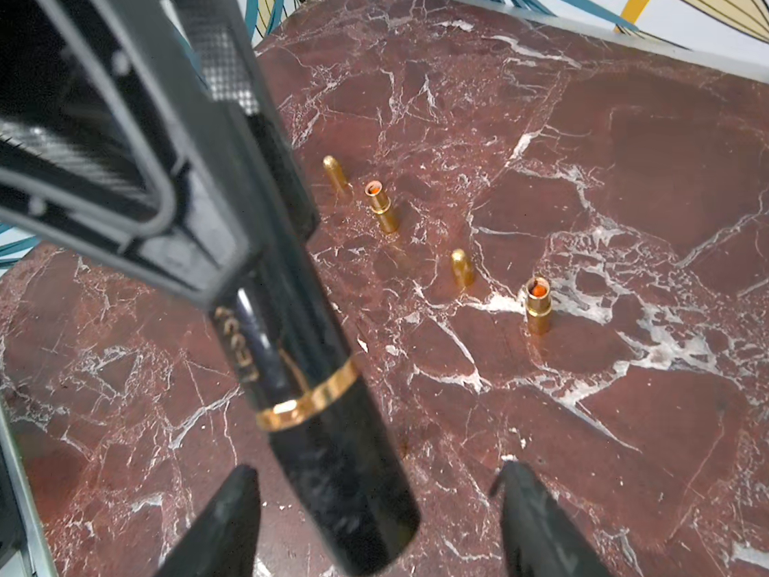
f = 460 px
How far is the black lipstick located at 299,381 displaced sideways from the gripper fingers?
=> 0.013 meters to the left
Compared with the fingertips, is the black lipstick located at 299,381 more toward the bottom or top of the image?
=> top
